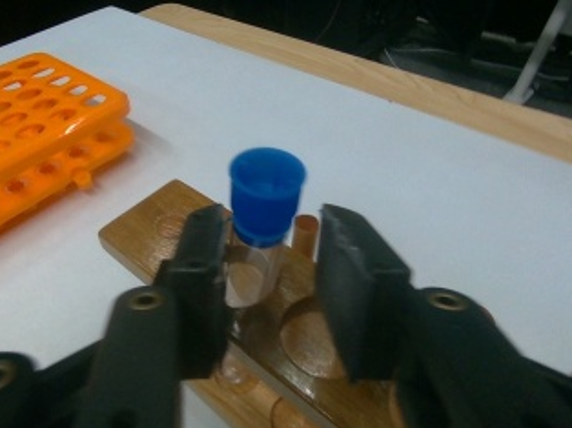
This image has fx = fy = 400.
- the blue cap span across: 1.4 centimetres
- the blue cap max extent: 1.9 centimetres
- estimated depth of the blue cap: 7.8 centimetres
